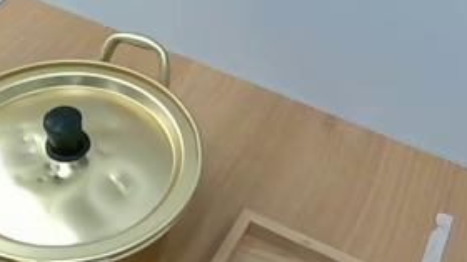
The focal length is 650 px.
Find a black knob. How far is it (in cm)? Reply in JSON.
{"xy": [67, 139], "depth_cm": 38.1}
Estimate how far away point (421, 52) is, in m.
0.472
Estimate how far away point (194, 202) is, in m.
0.476
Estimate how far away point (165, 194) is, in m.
0.387
